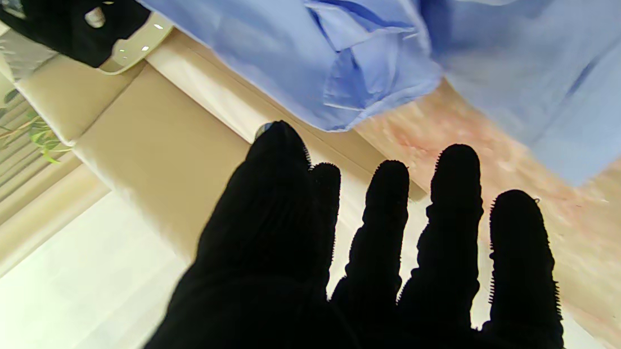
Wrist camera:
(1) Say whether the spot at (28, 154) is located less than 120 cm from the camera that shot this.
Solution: Yes
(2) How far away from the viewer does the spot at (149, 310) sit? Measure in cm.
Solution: Approximately 50.3 cm
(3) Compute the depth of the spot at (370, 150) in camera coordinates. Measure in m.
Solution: Approximately 0.525 m
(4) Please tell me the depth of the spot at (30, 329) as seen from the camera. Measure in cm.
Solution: Approximately 50.7 cm
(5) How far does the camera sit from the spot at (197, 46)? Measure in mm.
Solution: Approximately 624 mm
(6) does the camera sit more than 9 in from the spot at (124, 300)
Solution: Yes
